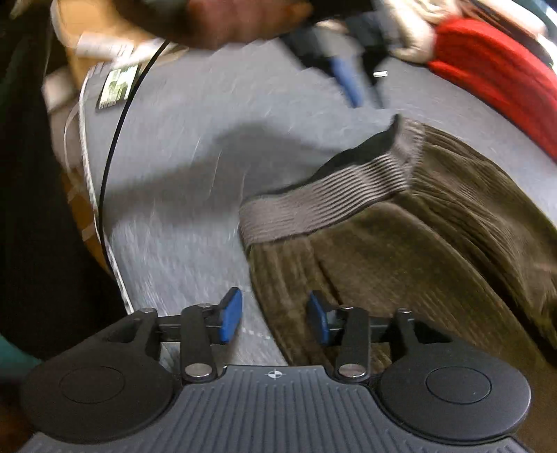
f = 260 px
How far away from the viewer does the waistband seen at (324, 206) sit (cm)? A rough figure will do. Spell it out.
Twenty-three centimetres
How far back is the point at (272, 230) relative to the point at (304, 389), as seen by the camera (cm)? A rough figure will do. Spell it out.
Seventeen centimetres
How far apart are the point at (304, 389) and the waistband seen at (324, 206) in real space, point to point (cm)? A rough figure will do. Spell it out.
Nineteen centimetres
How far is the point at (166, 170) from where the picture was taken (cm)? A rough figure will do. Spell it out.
Twenty-seven centimetres
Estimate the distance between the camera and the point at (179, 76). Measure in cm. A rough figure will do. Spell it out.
Forty-five centimetres
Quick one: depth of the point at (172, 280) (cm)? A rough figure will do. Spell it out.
Twenty centimetres
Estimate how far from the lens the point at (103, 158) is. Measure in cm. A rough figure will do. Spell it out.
Twenty-nine centimetres
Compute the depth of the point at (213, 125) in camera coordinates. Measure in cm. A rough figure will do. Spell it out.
Thirty-three centimetres
